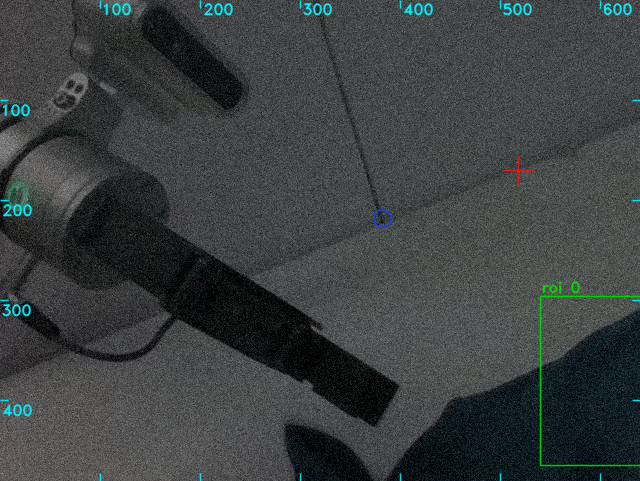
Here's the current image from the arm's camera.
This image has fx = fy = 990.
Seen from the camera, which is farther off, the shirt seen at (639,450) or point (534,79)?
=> point (534,79)
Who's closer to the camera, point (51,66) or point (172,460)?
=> point (172,460)
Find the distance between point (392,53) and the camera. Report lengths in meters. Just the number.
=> 0.839
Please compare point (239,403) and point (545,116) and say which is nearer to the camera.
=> point (239,403)
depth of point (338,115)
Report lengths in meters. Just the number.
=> 0.839
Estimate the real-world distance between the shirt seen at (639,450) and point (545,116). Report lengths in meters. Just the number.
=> 0.523
